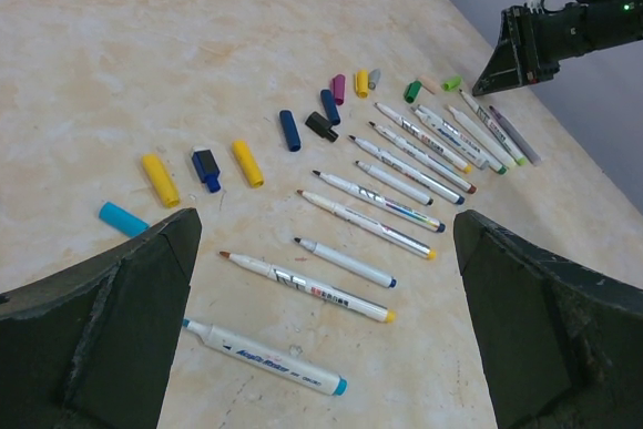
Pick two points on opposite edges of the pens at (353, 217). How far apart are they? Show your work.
Real span ≈ 12.4 cm
Opposite edges: (301, 191), (429, 254)
Span in pixels = sqrt((429 - 301)^2 + (254 - 191)^2) = 143 px
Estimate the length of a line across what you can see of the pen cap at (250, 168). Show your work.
Real span ≈ 4.4 cm
Opposite edges: (236, 140), (259, 186)
Span in pixels = sqrt((259 - 236)^2 + (186 - 140)^2) = 51 px
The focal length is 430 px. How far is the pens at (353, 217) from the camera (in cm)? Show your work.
Depth = focal length * real span / span in pixels = 430 * 12.4 / 143 = 37.3 cm
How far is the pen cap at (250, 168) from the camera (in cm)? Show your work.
Depth = focal length * real span / span in pixels = 430 * 4.4 / 51 = 37.1 cm
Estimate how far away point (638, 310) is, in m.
0.065
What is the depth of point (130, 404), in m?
0.097
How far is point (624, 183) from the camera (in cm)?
66.2
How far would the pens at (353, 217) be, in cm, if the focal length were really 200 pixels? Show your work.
Depth = focal length * real span / span in pixels = 200 * 12.4 / 143 = 17.3 cm
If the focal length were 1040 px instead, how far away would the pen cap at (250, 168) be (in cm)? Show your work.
Depth = focal length * real span / span in pixels = 1040 * 4.4 / 51 = 89.7 cm
